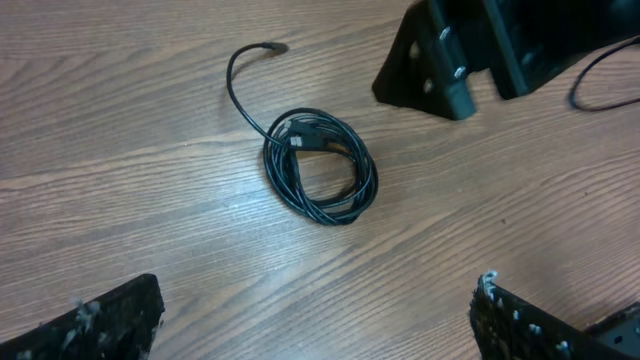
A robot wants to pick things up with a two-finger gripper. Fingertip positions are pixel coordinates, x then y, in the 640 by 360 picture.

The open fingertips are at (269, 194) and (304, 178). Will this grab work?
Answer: Yes

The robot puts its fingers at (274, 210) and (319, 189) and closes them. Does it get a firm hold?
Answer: Yes

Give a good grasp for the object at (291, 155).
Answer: [[251, 188], [315, 168]]

